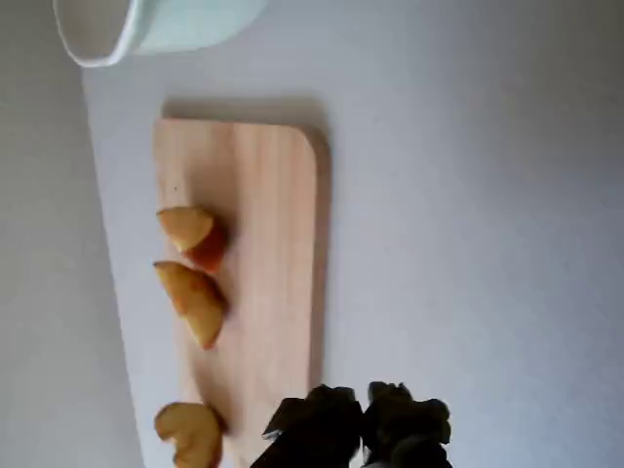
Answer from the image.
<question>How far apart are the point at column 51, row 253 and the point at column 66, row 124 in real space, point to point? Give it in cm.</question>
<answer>My estimate is 13.5 cm.</answer>
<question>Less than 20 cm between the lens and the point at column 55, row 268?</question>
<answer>nope</answer>
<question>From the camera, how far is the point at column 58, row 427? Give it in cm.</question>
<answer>39.7 cm.</answer>
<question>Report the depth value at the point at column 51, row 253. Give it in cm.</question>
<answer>About 36.3 cm from the camera.</answer>
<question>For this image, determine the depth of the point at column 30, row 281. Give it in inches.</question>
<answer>Roughly 14.1 in from the viewpoint.</answer>
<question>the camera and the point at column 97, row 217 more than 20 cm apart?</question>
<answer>yep</answer>
